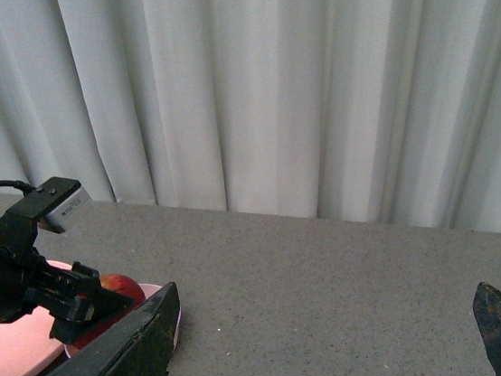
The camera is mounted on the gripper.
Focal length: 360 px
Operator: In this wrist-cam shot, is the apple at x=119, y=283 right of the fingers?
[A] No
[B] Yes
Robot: A
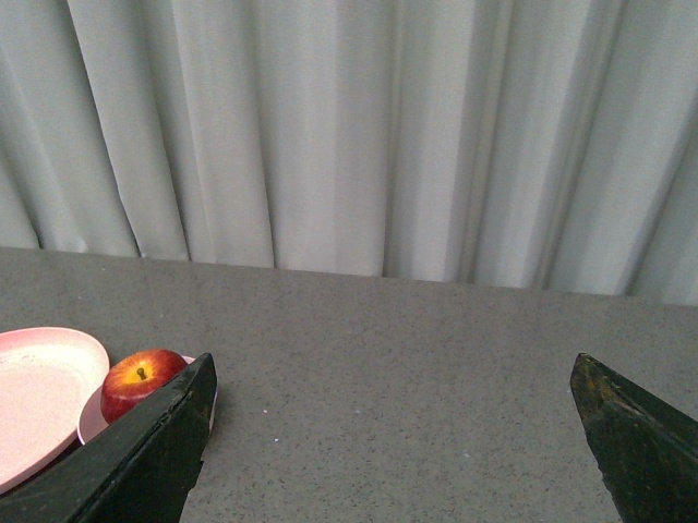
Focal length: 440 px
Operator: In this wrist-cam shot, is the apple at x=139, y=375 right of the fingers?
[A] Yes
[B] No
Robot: B
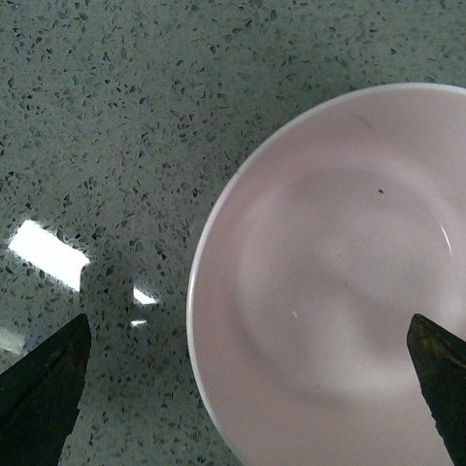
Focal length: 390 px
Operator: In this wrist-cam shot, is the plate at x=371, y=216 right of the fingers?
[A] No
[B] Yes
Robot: B
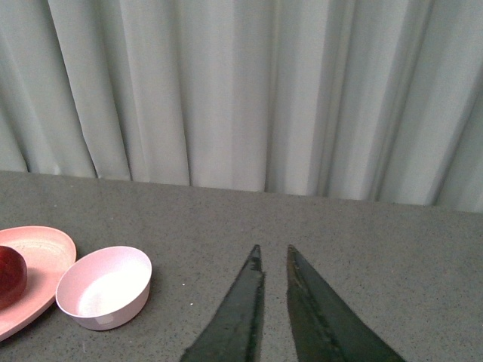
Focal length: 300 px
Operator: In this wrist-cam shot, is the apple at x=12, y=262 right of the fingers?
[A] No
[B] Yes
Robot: A
